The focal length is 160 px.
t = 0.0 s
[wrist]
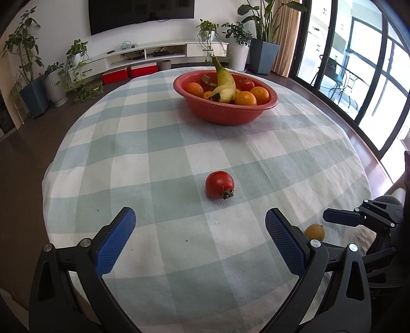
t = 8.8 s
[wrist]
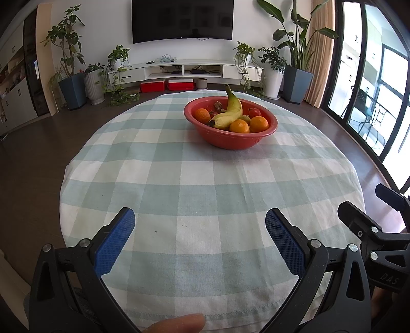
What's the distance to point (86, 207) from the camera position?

That's 19.6 centimetres.

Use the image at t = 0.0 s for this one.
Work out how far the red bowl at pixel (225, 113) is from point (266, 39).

Best guess: 221.7 centimetres.

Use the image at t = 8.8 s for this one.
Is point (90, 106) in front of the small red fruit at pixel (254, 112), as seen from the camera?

no

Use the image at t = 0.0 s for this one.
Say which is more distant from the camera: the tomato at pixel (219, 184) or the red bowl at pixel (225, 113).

That would be the red bowl.

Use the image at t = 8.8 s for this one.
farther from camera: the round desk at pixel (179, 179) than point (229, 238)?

yes

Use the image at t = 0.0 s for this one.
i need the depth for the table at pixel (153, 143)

23.4 centimetres from the camera.

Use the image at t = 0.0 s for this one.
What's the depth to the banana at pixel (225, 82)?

Roughly 27.6 centimetres.

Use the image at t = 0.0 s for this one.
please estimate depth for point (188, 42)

It's 144.9 centimetres away.

